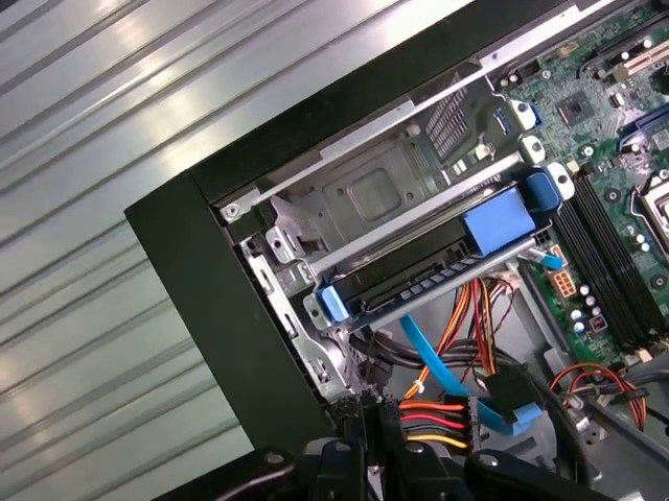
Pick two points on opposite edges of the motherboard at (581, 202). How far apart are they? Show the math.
Real span ≈ 25.6 cm
Edges: (581, 32), (581, 360)
Apparent span = 360 − 32 = 328 px
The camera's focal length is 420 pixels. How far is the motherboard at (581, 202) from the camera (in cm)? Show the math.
Distance = focal length × real span ÷ apparent span = 420 × 25.6 ÷ 328 = 32.8 cm
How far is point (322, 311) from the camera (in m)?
0.194
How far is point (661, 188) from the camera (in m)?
0.312
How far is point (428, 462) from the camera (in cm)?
10.6
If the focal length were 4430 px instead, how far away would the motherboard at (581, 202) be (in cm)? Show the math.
Distance = focal length × real span ÷ apparent span = 4430 × 25.6 ÷ 328 = 345.8 cm
